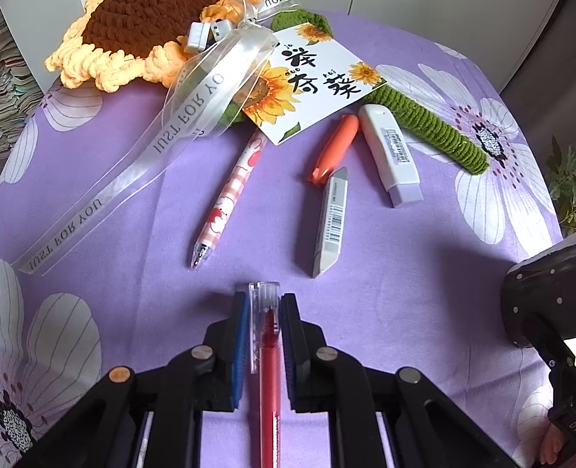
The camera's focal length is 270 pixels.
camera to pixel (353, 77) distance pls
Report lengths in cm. Approx. 16.5 centimetres.
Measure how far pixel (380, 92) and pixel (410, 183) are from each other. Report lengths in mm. Approx. 73 millimetres.
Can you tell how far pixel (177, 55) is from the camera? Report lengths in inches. Approx. 6.1 inches.
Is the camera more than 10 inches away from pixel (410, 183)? No.
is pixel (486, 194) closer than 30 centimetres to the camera Yes.
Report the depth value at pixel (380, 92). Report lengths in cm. Approx. 17.0 centimetres.
